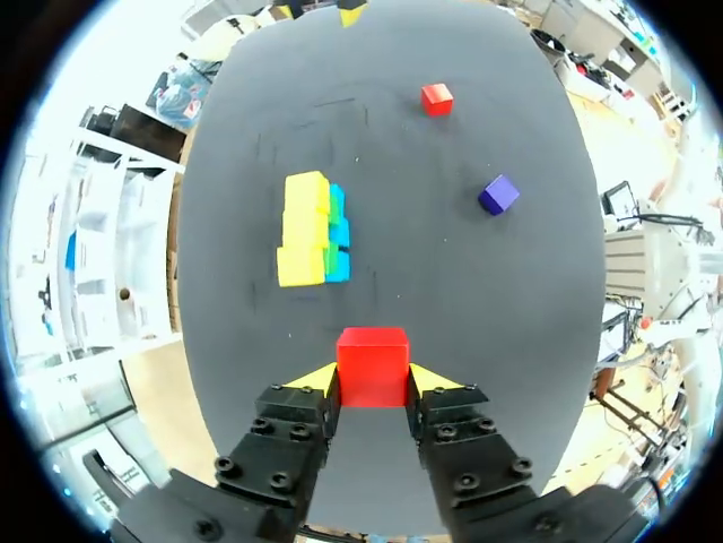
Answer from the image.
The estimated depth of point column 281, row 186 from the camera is 27.9 cm.
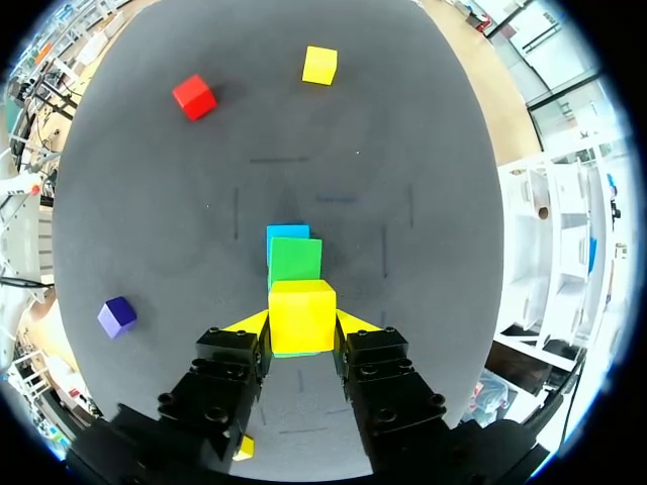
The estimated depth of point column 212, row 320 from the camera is 16.6 cm.
